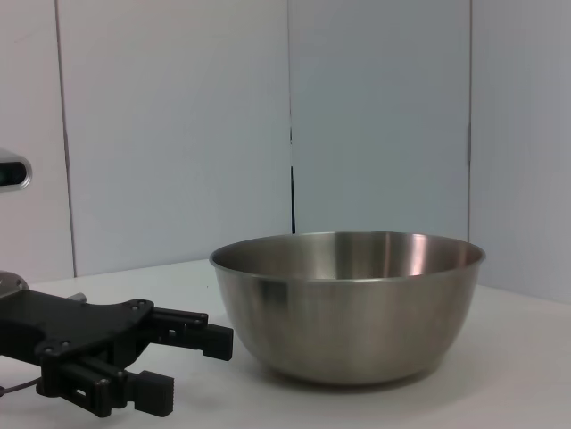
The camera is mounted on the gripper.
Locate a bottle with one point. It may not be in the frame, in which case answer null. null
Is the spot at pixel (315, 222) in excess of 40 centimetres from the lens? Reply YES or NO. YES
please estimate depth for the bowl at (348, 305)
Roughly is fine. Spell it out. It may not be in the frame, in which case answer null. thirty-five centimetres
